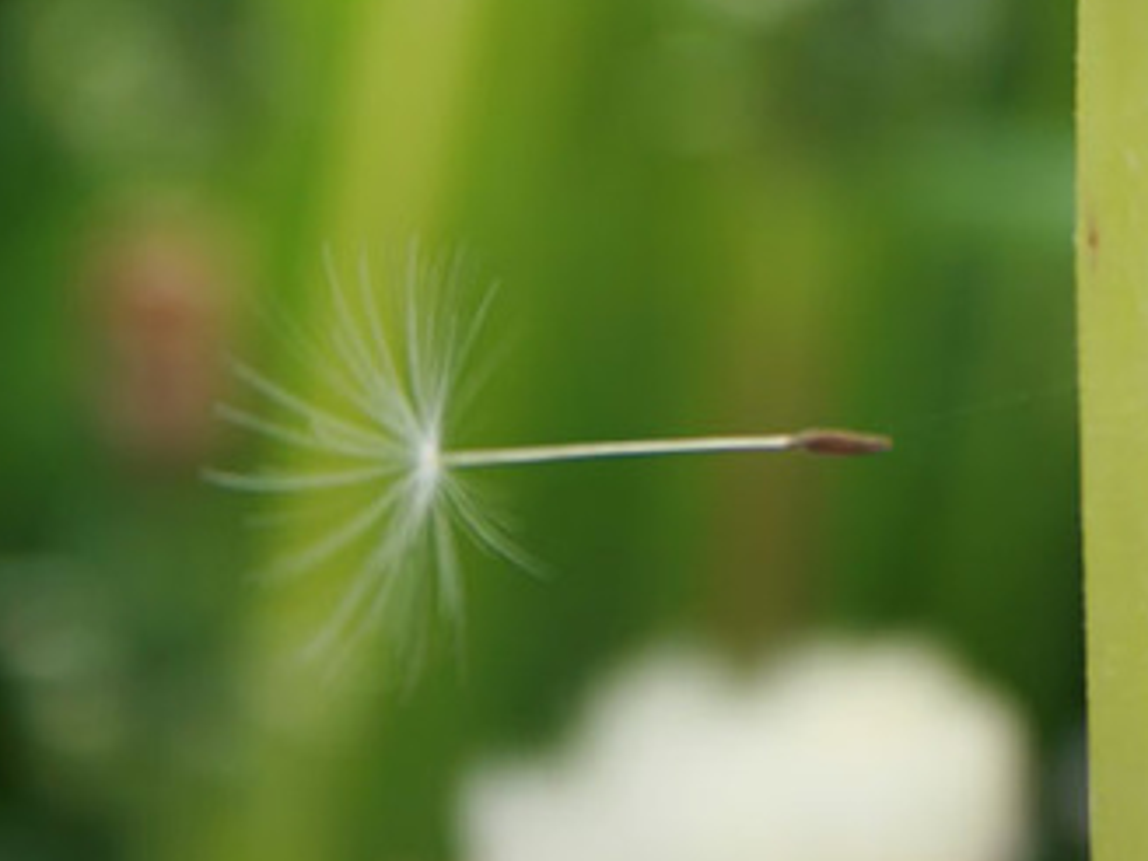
Operator: Ignore everything else; how wide is the floating dandelion seed at (414, 456) (centimeters)?
Robot: roughly 0.9 centimetres
Operator: How long is the floating dandelion seed at (414, 456) at its longest point (centimeters)?
Robot: roughly 1.7 centimetres
